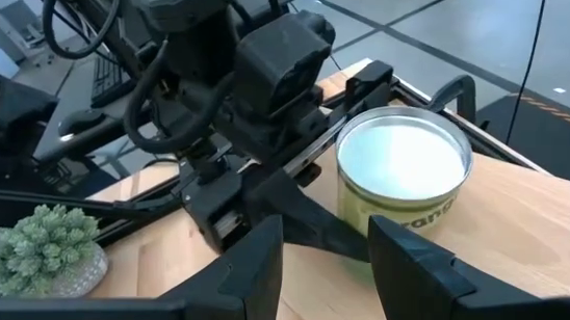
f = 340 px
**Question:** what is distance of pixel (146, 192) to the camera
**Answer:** 25.6 in

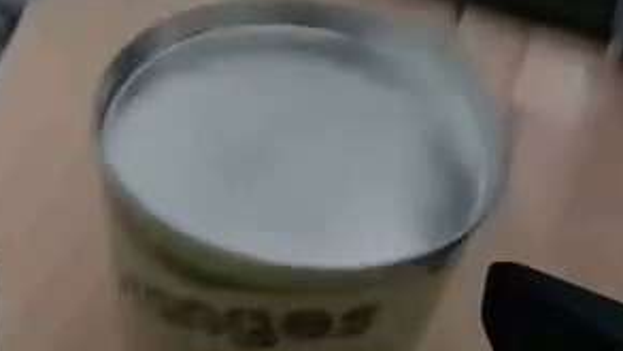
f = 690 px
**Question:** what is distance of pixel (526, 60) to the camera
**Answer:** 23.3 in

